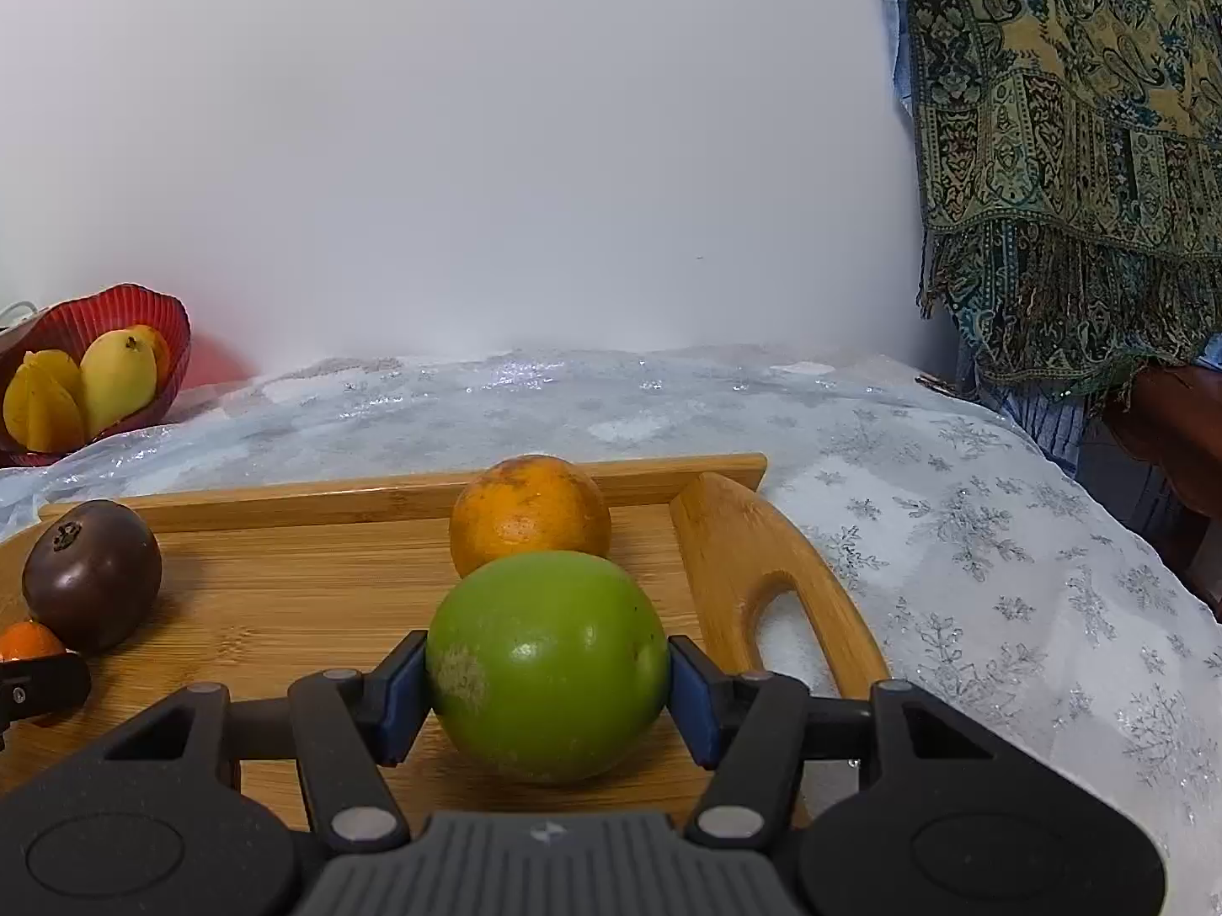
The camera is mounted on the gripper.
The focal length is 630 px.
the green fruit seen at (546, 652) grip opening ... 0.047 meters.
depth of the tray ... 0.231 meters.
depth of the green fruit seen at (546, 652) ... 0.110 meters.
